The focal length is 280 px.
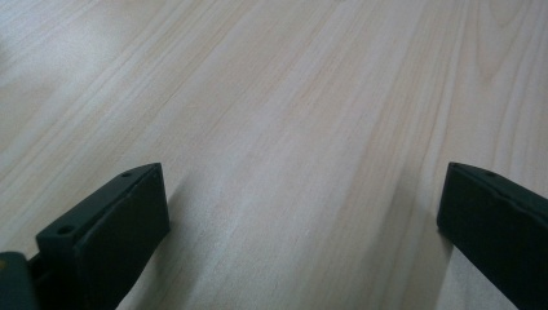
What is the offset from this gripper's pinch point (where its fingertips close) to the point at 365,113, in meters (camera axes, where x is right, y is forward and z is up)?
(0.029, 0.005, 0.025)

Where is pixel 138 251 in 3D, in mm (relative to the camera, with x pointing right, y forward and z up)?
(-34, 70, -24)

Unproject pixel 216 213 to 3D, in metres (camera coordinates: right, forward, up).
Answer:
(-0.020, 0.099, -0.021)

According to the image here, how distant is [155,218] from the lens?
0.08 m

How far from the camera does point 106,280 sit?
0.06 m

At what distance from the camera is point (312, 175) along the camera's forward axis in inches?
4.15

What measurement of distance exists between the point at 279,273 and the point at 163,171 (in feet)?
0.18

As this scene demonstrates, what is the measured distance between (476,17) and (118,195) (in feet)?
0.60

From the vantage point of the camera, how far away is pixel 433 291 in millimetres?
88

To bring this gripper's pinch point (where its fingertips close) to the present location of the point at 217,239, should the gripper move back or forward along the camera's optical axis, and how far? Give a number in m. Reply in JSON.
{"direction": "back", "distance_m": 0.019}

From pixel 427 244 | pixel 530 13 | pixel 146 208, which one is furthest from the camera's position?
pixel 530 13

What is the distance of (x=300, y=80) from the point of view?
12.6 cm

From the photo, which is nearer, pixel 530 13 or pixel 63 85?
pixel 63 85

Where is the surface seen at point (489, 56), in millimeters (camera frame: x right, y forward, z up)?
(104, 134, 48)

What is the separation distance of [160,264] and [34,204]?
0.05m

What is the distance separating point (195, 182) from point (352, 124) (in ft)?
0.22

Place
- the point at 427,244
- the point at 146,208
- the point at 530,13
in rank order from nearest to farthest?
the point at 146,208 < the point at 427,244 < the point at 530,13

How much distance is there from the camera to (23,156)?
108 mm

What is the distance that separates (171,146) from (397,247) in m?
0.09

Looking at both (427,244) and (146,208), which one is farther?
(427,244)

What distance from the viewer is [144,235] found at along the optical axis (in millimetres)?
72

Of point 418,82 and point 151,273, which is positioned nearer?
point 151,273

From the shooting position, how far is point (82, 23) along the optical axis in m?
0.14

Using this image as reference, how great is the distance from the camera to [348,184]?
104mm

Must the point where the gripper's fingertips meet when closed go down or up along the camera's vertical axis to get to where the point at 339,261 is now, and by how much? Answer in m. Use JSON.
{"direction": "down", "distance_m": 0.028}

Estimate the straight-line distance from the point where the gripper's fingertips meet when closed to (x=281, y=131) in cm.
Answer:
1.9

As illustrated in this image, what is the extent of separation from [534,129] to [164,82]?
15.9 centimetres
